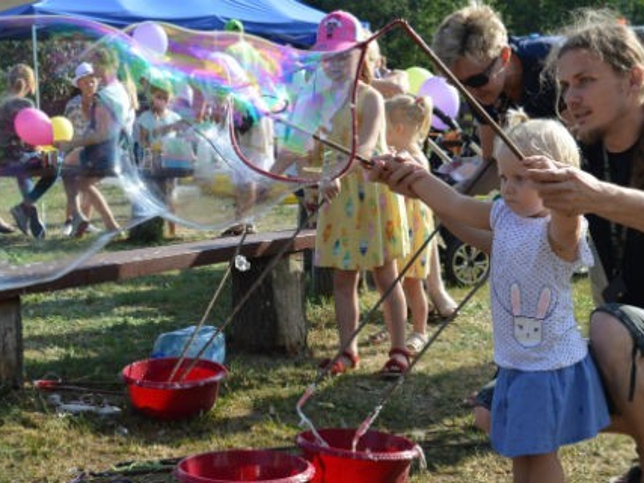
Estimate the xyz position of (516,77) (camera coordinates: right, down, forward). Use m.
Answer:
(0.70, -0.59, 4.24)

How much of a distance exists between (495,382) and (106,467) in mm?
1426

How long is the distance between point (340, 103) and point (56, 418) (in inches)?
67.2

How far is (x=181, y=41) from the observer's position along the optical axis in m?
3.77

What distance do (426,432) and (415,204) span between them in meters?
1.63

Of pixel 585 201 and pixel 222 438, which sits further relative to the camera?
pixel 222 438

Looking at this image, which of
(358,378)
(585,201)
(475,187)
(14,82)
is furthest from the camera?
(358,378)

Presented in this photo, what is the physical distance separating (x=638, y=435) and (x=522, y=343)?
366mm

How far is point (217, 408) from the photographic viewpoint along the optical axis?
179 inches

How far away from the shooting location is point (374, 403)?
184 inches

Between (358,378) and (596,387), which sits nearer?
(596,387)

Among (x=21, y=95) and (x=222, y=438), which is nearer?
(x=21, y=95)

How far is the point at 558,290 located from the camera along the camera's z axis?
3.01 m

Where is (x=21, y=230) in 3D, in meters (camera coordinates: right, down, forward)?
(-0.92, -0.03, 3.67)

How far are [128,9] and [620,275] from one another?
9.70 metres

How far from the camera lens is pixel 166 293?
7.18 metres

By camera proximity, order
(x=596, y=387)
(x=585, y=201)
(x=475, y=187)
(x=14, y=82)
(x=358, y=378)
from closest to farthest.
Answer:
(x=585, y=201) < (x=596, y=387) < (x=14, y=82) < (x=475, y=187) < (x=358, y=378)

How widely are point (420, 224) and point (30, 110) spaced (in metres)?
2.63

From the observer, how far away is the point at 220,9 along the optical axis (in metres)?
13.1

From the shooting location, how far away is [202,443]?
13.6ft

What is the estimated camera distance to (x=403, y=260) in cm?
560

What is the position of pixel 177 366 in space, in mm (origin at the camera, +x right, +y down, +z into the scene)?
(-534, 459, 4378)

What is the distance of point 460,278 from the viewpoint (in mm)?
7434
